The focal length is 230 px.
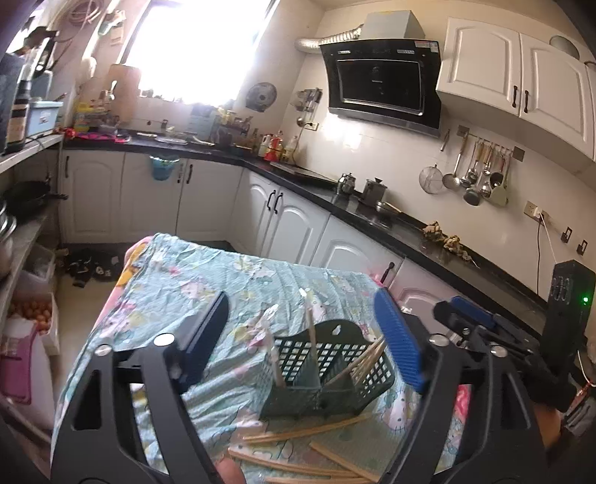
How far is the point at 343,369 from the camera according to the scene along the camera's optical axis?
0.287 metres

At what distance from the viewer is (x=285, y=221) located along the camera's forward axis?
1251mm

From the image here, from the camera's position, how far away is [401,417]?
29.3 cm

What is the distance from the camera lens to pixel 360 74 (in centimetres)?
119.3

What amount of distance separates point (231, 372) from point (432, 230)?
1079 millimetres

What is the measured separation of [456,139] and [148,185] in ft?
6.000

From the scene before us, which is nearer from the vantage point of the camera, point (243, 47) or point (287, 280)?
point (287, 280)

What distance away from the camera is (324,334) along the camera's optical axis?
295 mm

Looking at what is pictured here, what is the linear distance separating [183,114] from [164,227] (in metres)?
0.947

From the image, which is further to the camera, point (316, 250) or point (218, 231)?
point (218, 231)

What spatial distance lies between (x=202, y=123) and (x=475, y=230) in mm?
2086

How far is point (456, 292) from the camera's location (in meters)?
0.629

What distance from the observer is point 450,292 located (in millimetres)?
646

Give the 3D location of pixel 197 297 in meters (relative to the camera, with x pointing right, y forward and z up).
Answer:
(-0.213, 0.451, -0.119)

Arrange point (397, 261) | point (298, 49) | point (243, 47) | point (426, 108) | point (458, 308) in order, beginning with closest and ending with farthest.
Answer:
point (458, 308), point (397, 261), point (426, 108), point (243, 47), point (298, 49)

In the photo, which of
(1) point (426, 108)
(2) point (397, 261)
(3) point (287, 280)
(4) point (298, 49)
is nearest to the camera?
(3) point (287, 280)

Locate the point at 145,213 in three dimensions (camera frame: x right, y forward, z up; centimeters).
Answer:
(-94.8, 121.1, 17.5)

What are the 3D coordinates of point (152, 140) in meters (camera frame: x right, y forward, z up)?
(-0.939, 1.171, 0.649)

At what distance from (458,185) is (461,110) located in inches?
16.78

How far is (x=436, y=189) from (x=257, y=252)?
45.42 inches

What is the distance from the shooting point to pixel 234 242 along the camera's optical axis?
166.7 cm

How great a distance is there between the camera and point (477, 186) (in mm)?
947
